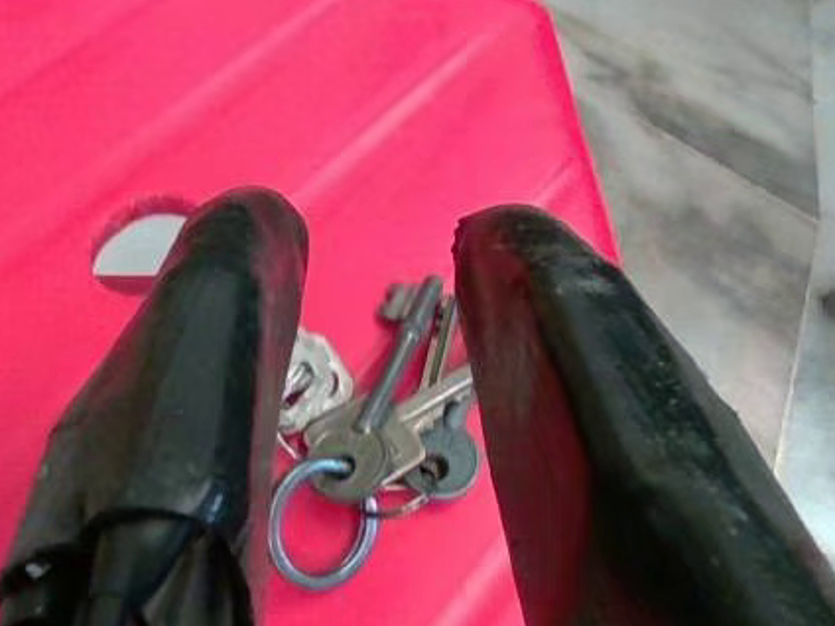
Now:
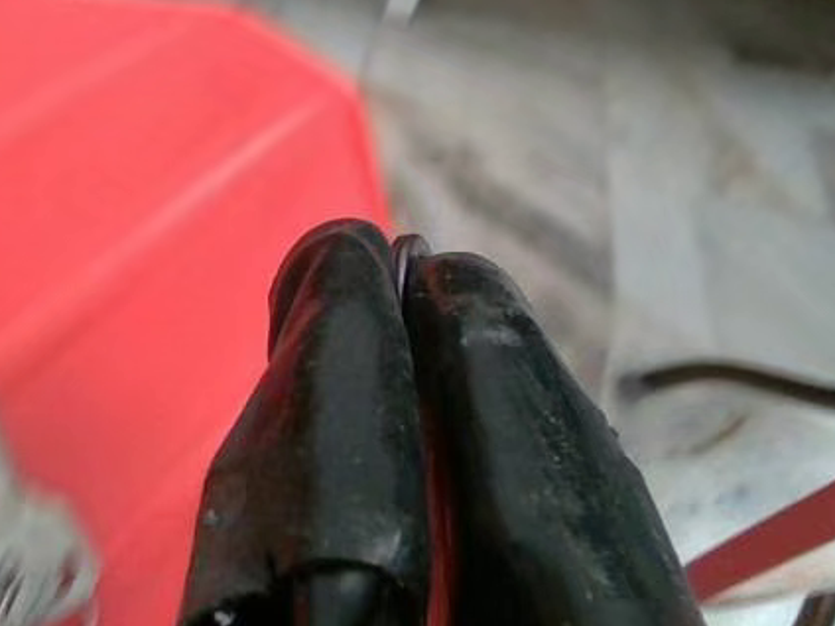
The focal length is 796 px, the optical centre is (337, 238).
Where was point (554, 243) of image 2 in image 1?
[749, 158]
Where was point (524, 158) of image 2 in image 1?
[715, 71]
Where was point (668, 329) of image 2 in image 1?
out of view
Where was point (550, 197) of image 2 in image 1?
[744, 111]
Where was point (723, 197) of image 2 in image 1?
out of view
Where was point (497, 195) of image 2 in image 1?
[685, 112]
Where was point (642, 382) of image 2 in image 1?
out of view
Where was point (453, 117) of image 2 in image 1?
[636, 34]
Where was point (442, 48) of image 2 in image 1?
out of view
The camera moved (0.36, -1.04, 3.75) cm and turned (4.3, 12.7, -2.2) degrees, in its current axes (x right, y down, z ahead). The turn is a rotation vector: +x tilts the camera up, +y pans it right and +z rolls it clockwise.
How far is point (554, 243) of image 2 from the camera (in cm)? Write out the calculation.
Same point in image 1: (749, 158)
Lens distortion: small
With the camera's turn undone = (749, 158) rotated by (-4.3, -12.7, 2.2) degrees = (546, 234)
Shift in y = 234 - 243 = -9 px, too small to triangulate
Estimated depth ≈ 84.9 cm
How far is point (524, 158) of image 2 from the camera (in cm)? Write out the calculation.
Same point in image 1: (715, 71)
Lens distortion: small
With the camera's turn undone = (715, 71) rotated by (-4.3, -12.7, 2.2) degrees = (518, 153)
Shift in x = 518 - 524 = -6 px, too small to triangulate
Estimated depth ≈ 91.4 cm
